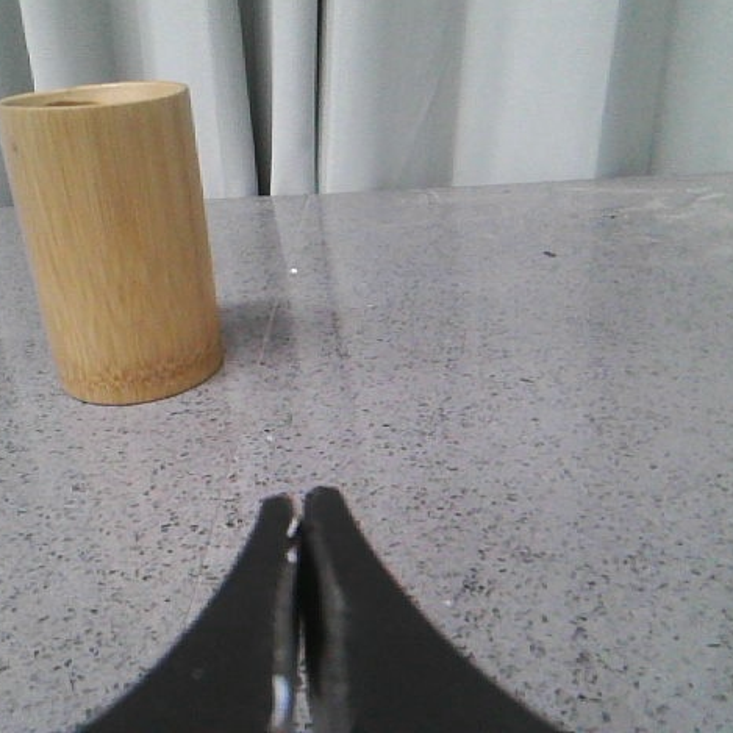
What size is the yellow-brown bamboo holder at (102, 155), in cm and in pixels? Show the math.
Physical size ≈ 14.8 cm
Opposite edges: (89, 87), (131, 403)
Apparent size = √((131 − 89)² + (403 − 87)²) = 319 px
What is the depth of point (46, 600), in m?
0.234
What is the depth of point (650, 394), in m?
0.321
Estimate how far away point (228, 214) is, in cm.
62.2
